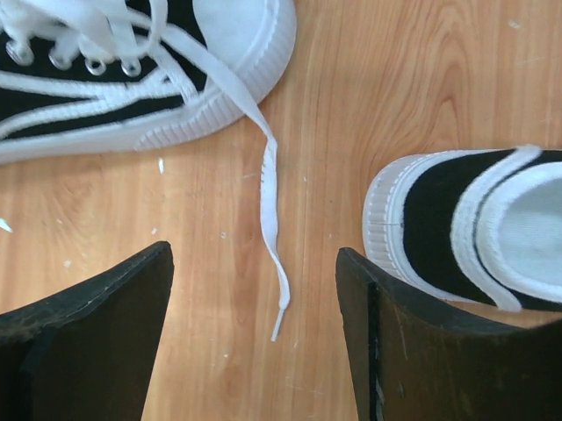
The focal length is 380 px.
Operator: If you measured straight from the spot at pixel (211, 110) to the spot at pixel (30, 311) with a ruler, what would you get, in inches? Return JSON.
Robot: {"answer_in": 5.1}
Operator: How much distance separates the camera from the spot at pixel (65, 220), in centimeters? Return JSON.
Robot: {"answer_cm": 21.6}
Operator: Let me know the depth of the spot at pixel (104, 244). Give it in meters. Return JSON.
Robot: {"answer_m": 0.216}
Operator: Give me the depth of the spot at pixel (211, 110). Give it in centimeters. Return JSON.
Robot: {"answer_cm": 18.8}
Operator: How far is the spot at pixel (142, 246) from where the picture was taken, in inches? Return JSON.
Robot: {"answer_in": 8.5}
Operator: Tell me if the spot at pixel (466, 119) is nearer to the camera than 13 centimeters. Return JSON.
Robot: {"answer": false}
